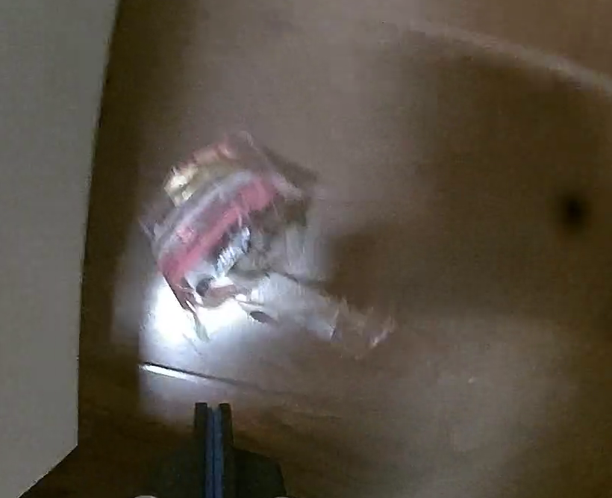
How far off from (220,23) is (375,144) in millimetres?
69

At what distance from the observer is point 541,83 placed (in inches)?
5.68

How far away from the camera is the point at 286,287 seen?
15.2 cm

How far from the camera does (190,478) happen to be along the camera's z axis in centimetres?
8.7

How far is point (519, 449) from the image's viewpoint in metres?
0.150

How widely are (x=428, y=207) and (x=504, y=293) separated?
0.129ft

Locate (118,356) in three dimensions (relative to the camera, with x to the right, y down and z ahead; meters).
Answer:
(-0.069, 0.040, 0.157)

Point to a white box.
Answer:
[2,182]

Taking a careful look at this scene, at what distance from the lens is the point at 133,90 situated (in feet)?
0.495

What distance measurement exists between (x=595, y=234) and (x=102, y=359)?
19.1 cm

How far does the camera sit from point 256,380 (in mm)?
154

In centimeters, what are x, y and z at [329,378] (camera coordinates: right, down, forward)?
(0.9, 4.4, 15.3)

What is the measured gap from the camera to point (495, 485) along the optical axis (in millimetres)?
151

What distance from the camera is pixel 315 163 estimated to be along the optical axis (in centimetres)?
15.0

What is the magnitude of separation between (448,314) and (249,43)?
0.113 meters
